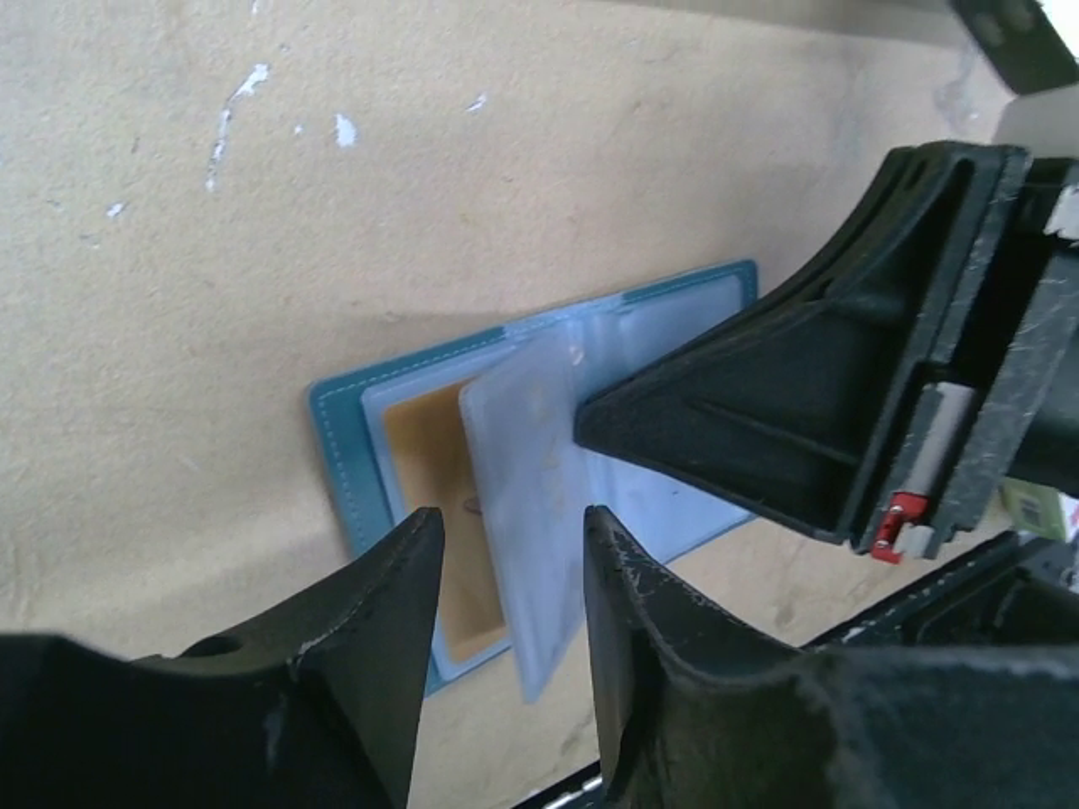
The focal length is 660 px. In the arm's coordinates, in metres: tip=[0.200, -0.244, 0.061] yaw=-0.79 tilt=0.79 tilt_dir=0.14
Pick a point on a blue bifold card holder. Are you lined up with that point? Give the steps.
Blue bifold card holder: at (459, 425)
Where the gripper would land if it went straight down: (430, 465)
Offset right in the image ≈ 0.008 m
Offset up in the image ≈ 0.011 m
Image right, in the arm's axes = (cos(yaw), sin(yaw)) = (cos(-0.79), sin(-0.79)) = (0.704, -0.710)
Image up, in the arm's axes = (-sin(yaw), cos(yaw)) = (0.710, 0.704)
Move = offset right · image right + offset up · image up = 0.008 · (0.704, -0.710) + 0.011 · (0.710, 0.704) = (0.013, 0.002) m
New position = tip + move = (0.200, -0.244) + (0.013, 0.002) = (0.213, -0.242) m
Distance to move = √(0.013² + 0.002²) = 0.013 m
Lined up (within 0.02 m)? 0.013 < 0.02, so yes
